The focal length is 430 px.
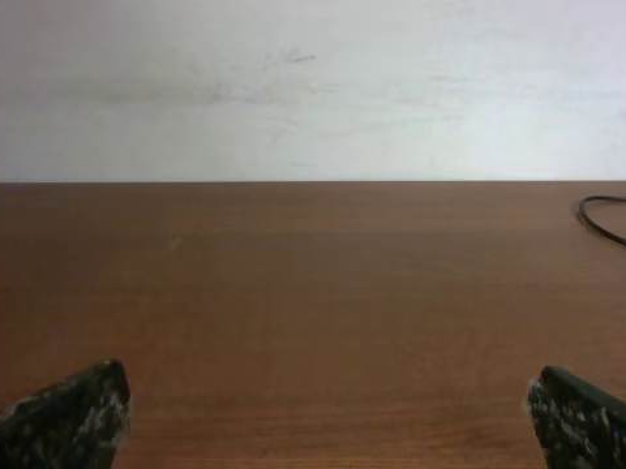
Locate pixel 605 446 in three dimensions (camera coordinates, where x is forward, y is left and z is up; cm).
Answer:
(7.1, -5.2, -3.7)

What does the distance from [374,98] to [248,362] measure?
0.40m

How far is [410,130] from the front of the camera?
0.59 m

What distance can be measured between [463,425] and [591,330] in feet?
0.52

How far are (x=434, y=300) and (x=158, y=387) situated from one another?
0.24 meters

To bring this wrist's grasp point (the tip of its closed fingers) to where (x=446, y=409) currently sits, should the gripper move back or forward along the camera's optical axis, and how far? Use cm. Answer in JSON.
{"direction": "forward", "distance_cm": 18.9}

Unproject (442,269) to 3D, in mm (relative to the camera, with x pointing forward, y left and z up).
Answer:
(427, -133, -35)

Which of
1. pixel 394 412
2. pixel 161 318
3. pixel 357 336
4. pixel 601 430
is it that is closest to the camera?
pixel 601 430

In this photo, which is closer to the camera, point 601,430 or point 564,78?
point 601,430

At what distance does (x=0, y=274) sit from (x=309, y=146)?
0.39 metres

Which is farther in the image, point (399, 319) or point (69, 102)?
point (69, 102)

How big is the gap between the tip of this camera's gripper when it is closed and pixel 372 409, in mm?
214

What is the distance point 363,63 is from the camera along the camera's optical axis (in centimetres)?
54.9

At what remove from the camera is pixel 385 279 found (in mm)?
415

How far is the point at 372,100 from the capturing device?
22.48 inches

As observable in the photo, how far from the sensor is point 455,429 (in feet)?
0.89

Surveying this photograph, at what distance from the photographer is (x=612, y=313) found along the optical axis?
35.7 centimetres

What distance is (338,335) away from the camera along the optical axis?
0.35 m

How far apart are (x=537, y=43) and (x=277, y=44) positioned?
335 mm

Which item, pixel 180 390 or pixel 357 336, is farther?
pixel 357 336

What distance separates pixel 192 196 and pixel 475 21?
1.433 ft

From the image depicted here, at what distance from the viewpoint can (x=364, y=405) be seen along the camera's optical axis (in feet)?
0.95

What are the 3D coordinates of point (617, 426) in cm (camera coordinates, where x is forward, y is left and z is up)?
(6.8, -5.1, -3.3)

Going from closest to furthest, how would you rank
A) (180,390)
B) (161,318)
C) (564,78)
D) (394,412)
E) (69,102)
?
1. (394,412)
2. (180,390)
3. (161,318)
4. (564,78)
5. (69,102)

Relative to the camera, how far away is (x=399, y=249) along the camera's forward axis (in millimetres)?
462

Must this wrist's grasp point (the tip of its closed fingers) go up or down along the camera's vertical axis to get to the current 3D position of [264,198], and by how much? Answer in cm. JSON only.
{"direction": "up", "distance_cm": 8.3}

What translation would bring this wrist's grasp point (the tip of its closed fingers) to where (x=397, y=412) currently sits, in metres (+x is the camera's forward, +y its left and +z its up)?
(0.190, -0.052, -0.087)
